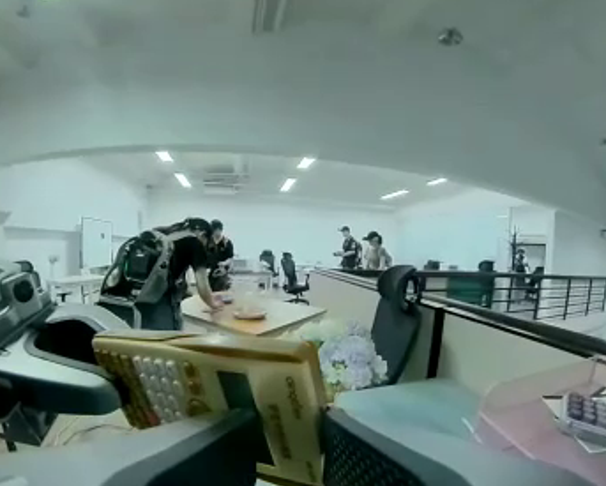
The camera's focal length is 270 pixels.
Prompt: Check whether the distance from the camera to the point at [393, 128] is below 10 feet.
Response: yes

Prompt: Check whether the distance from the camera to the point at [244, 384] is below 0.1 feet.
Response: no

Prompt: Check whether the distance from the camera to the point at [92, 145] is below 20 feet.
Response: yes

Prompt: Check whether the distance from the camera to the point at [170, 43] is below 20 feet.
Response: yes

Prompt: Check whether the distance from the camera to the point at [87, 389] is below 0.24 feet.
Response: no

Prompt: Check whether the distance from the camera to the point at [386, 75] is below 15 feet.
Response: yes

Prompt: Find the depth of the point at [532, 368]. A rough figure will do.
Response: I'd estimate 2 feet.

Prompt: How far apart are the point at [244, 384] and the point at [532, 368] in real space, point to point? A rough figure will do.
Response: I get 3 feet.

